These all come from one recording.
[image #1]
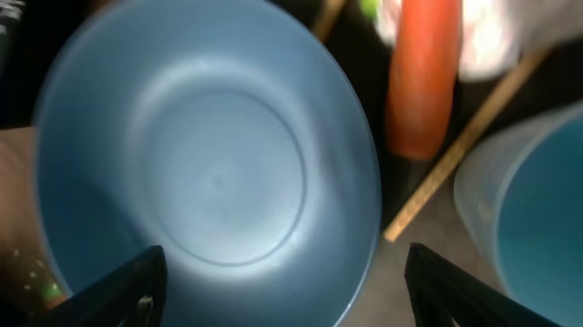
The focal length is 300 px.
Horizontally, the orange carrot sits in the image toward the right.
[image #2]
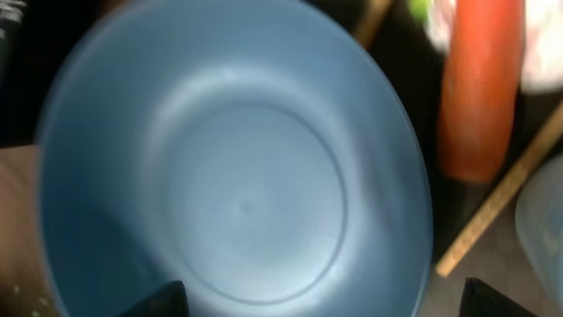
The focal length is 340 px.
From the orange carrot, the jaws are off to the left as seen in the photo.
